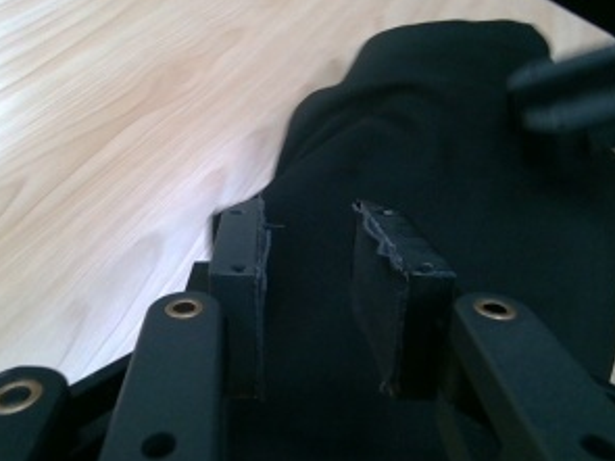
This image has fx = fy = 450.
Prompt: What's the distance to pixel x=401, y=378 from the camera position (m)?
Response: 0.082

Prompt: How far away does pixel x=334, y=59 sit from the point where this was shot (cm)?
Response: 29.1

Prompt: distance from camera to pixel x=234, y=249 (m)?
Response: 0.086

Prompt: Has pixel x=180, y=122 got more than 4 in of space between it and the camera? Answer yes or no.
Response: Yes.

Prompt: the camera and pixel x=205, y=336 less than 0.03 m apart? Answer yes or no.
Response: No.

